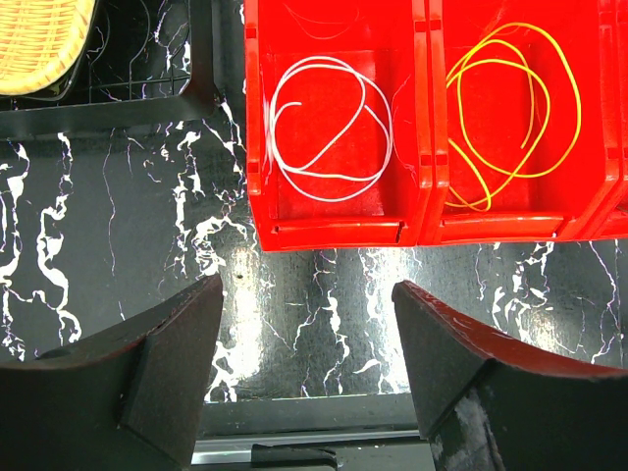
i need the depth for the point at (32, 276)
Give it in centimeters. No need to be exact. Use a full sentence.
The camera sees the point at (32, 276) at a depth of 33 centimeters.
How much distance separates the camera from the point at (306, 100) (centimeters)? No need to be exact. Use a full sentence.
The distance from the camera to the point at (306, 100) is 32 centimeters.
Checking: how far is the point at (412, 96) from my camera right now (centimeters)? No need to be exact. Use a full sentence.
From where the picture was taken, the point at (412, 96) is about 25 centimeters away.
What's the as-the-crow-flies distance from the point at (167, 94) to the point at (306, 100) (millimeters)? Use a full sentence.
The point at (167, 94) and the point at (306, 100) are 122 millimeters apart.
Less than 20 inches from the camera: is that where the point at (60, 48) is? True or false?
True
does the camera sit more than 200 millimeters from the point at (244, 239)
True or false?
True
